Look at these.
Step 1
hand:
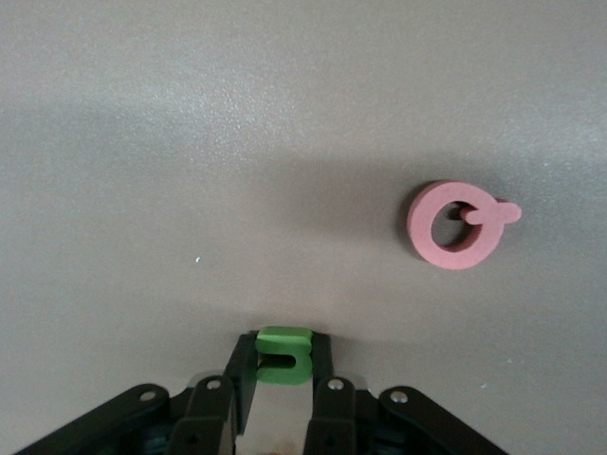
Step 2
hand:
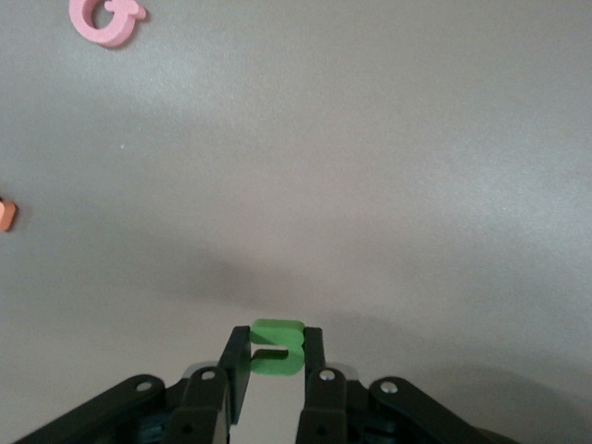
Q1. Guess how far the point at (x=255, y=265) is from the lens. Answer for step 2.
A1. 0.218 m

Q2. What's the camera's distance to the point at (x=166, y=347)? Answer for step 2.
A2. 0.232 m

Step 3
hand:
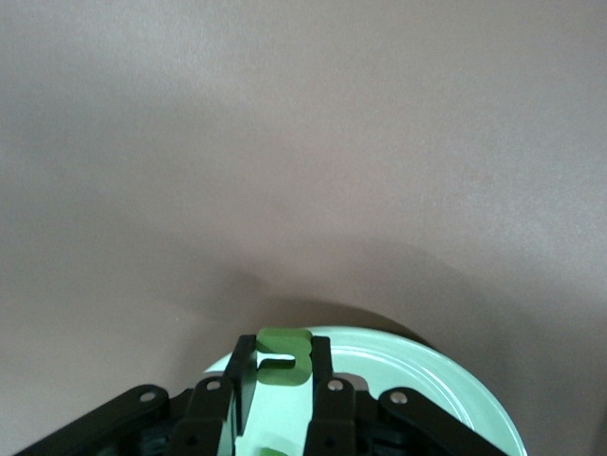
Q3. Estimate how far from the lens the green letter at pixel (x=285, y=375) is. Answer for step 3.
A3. 0.153 m

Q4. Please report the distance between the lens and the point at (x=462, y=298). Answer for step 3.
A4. 0.196 m

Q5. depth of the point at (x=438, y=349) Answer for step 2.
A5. 0.218 m

